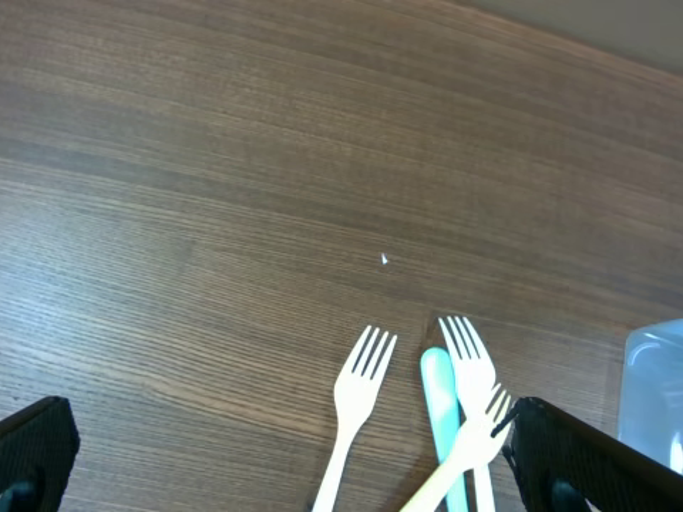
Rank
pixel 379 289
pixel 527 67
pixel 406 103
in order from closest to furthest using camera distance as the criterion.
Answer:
pixel 379 289
pixel 406 103
pixel 527 67

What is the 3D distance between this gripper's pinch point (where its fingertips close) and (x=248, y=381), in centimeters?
19.4

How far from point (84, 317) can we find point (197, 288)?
70mm

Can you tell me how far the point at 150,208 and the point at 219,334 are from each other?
0.098 m

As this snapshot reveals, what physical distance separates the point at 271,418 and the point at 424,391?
10.0cm

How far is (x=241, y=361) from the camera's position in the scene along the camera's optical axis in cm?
28.1

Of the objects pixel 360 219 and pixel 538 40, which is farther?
pixel 538 40

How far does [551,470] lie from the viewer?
8.5 centimetres

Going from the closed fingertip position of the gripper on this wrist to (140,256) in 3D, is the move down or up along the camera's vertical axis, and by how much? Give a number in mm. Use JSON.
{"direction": "up", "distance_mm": 33}

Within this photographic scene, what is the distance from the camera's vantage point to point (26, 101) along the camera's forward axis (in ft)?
0.990

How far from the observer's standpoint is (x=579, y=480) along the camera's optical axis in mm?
77

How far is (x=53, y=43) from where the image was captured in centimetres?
32.1

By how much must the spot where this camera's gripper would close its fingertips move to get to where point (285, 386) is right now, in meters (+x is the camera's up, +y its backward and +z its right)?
(-0.046, -0.188, -0.025)

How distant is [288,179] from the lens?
32.8 centimetres

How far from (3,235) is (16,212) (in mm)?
17

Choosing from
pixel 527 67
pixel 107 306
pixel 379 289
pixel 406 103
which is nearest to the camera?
pixel 107 306

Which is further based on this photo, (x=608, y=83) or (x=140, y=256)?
(x=608, y=83)

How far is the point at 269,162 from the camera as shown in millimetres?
330

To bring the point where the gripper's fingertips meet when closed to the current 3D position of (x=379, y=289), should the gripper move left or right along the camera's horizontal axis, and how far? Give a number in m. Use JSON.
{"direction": "right", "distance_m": 0.035}

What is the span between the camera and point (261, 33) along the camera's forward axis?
0.366m

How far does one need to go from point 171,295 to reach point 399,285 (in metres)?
0.151

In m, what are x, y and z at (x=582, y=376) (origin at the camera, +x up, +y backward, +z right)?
(-0.083, -0.331, 0.164)

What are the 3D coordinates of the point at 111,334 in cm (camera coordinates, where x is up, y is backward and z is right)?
(-4.8, -26.7, -13.9)

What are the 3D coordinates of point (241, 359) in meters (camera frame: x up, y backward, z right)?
(-0.064, -0.281, -0.062)

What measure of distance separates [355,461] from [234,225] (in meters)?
0.168

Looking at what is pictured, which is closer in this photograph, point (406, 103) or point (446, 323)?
point (446, 323)

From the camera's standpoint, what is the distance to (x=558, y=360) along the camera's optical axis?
33.1 cm
